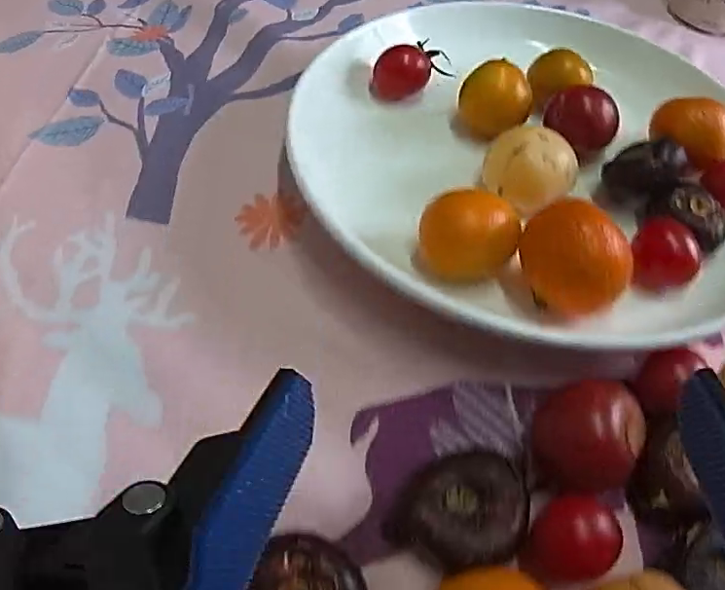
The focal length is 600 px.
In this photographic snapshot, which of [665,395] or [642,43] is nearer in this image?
[665,395]

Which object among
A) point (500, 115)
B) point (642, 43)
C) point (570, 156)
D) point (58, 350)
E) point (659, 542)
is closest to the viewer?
point (659, 542)

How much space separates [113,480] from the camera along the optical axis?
0.19m

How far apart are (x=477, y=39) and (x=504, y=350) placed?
0.21m

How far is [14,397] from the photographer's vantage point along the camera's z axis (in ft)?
0.68

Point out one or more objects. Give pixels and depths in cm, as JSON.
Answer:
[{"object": "white plate", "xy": [348, 161], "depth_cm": 27.6}, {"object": "pink cloth", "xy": [18, 287], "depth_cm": 23.5}]

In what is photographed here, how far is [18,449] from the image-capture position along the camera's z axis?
19.6cm

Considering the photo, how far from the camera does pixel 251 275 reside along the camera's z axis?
9.95 inches

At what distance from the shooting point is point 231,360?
0.23 metres

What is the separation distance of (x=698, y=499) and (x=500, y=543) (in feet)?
0.23

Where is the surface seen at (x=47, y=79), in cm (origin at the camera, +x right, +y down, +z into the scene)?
(-21.3, -12.9, 33.4)

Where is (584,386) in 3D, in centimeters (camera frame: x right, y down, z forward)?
(7.1, 3.1, 18.4)

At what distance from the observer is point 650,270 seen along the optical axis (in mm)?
226

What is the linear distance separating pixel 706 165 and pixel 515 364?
0.15m

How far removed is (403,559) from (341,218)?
134mm

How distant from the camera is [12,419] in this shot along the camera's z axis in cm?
20.2

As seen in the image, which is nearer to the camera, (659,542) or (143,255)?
(659,542)

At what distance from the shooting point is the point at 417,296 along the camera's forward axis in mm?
202
